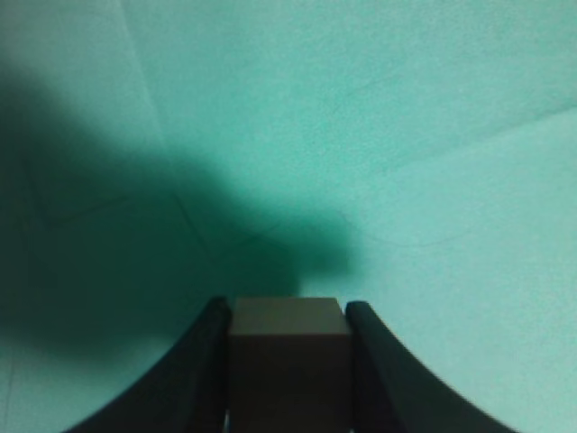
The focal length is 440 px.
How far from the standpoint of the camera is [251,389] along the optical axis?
104 mm

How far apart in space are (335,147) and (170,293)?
3.00 inches

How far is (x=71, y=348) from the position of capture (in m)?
0.153

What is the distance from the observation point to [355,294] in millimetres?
153

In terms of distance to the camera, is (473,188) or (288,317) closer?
(288,317)

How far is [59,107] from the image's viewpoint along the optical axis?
0.153 m

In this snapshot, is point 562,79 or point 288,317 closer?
point 288,317

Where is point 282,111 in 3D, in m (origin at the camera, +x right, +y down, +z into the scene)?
(-0.003, -0.031, 0.152)

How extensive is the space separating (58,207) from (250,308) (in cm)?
8.0

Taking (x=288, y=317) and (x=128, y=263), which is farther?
(x=128, y=263)

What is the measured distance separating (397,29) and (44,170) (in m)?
0.130

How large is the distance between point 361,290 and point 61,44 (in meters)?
0.133

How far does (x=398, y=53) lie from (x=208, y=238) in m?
0.091

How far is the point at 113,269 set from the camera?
0.503 ft

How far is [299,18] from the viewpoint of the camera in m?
0.152

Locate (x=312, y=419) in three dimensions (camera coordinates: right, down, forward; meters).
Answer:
(0.005, 0.051, 0.104)

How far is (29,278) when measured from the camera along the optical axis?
0.153 meters

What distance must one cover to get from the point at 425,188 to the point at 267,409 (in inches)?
3.50

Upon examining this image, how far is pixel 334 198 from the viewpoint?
0.502 ft

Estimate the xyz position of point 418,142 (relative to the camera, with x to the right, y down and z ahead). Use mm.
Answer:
(44, -20, 153)

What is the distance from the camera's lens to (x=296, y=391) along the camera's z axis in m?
0.104
